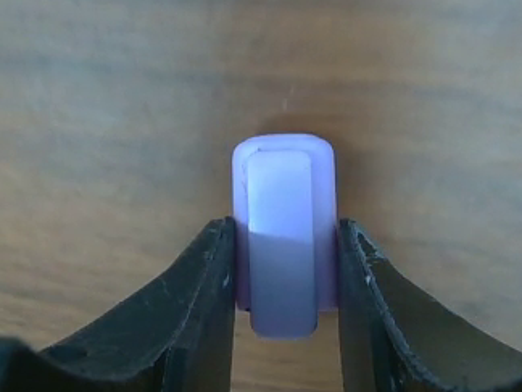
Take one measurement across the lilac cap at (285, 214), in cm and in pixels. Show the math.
Actual size: about 4.6 cm
Opposite edges: (285, 134), (285, 339)
Size in the image = 339 - 134 = 205 px
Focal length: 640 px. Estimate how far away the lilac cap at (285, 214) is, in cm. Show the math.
Depth = focal length * actual size / size in the image = 640 * 4.6 / 205 = 14.4 cm
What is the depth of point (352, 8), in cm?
14.8
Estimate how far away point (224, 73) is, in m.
0.154
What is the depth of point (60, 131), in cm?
16.1
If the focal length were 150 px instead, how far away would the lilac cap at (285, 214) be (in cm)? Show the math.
Depth = focal length * actual size / size in the image = 150 * 4.6 / 205 = 3.4 cm
